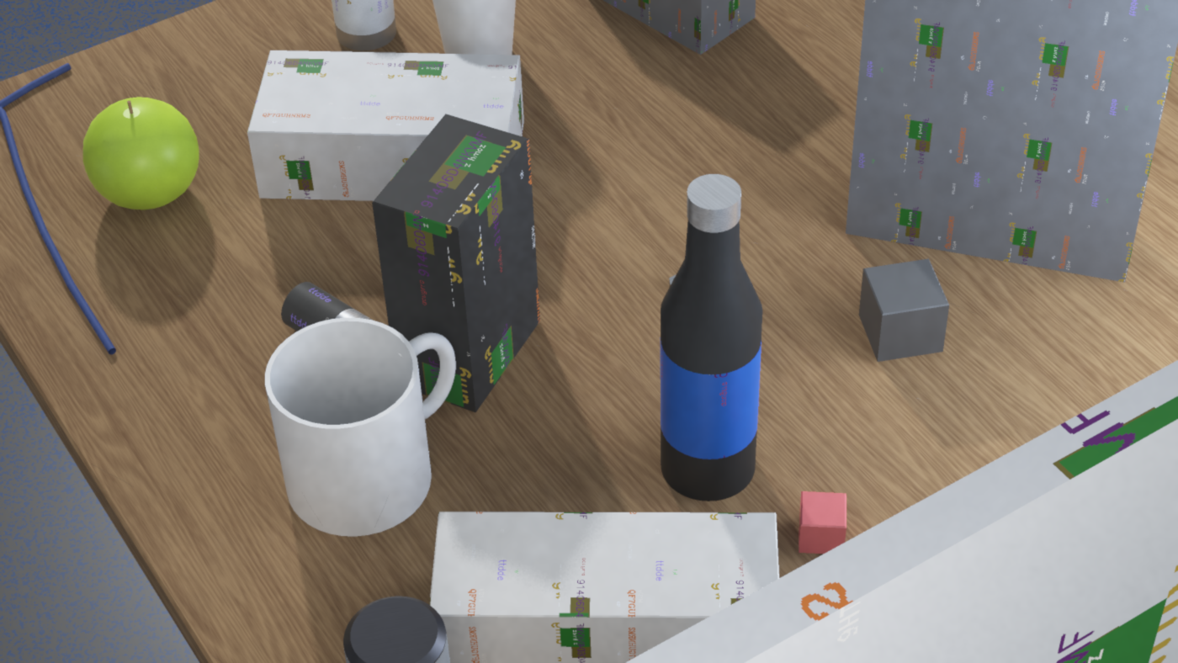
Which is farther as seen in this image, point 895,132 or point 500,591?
point 895,132

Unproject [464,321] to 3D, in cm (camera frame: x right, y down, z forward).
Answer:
(-7.7, -0.6, 129.0)

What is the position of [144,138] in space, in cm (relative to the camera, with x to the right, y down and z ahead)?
(-31.1, -13.5, 144.7)

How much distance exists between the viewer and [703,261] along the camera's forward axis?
3.830ft

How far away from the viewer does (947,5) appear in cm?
130.2

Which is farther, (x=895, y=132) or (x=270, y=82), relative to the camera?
(x=270, y=82)

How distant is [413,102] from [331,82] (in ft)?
0.21

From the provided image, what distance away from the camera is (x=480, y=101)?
147.5 cm

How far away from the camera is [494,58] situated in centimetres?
151.0

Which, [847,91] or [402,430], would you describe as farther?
[847,91]

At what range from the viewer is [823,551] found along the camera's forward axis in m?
1.26

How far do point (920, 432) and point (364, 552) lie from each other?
362mm

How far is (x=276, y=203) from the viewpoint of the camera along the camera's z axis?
1.50 meters

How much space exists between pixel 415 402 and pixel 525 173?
0.551 ft

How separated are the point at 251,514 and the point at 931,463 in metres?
0.43

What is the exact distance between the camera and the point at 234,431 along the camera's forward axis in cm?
134.4

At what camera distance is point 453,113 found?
146.7 centimetres
